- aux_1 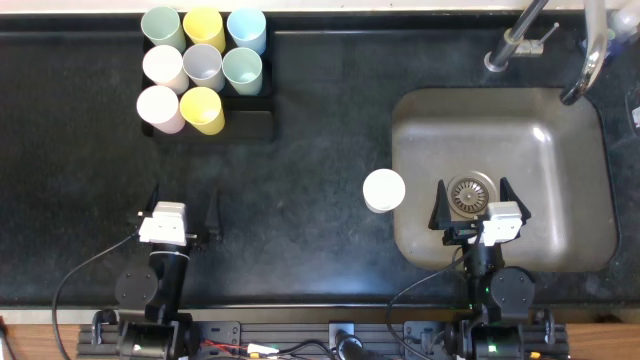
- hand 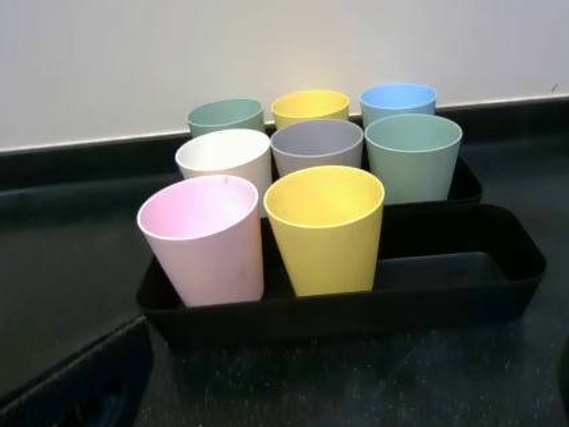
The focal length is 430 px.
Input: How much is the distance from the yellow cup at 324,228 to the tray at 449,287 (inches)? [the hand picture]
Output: 3.3 inches
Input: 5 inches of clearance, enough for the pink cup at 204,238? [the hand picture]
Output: yes
